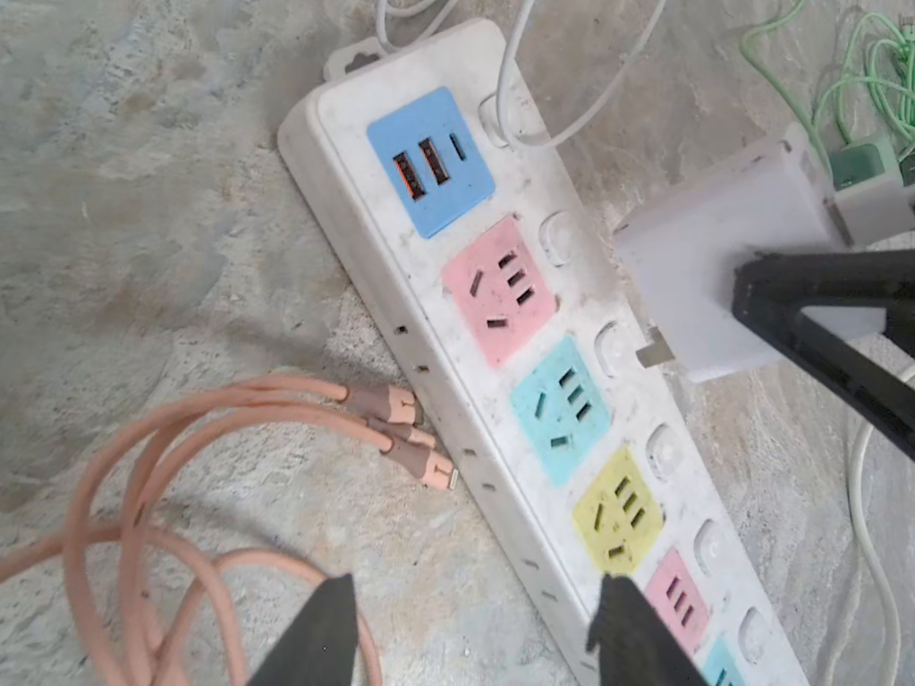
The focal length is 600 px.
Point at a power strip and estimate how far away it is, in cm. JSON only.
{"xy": [487, 283], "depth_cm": 18.4}
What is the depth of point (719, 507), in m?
0.236
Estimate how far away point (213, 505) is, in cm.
15.8
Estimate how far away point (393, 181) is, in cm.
17.0
